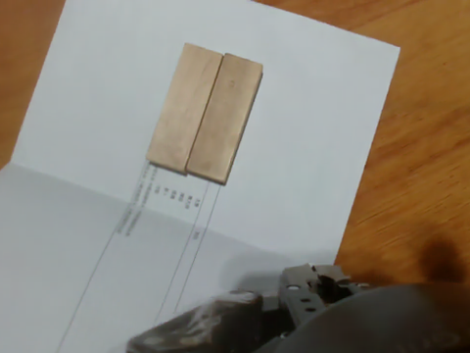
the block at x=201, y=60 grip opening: 2.4 centimetres
